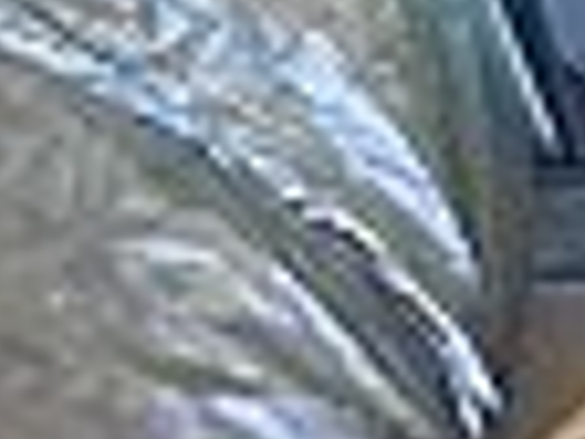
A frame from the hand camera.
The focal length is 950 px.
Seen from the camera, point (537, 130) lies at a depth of 0.53 meters.
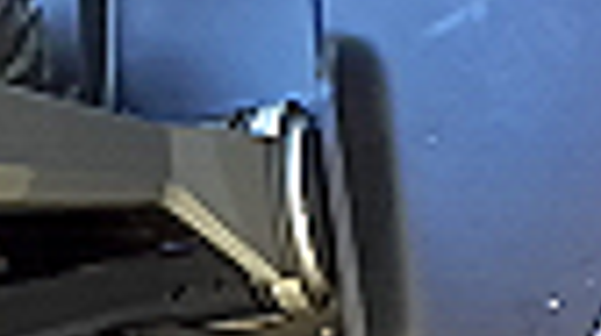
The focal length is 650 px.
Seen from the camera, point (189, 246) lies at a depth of 0.29 meters.
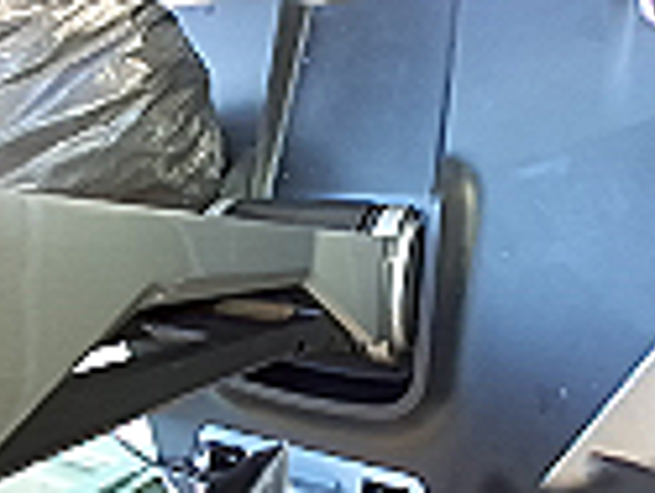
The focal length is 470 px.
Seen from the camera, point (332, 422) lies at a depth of 0.41 meters.
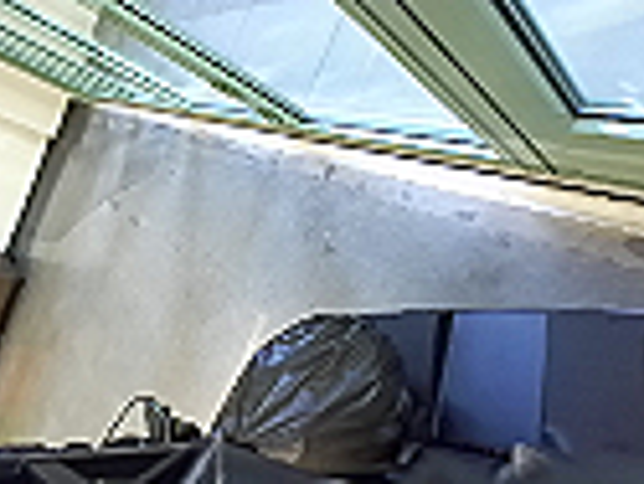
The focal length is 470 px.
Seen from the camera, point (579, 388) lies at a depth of 0.69 meters.
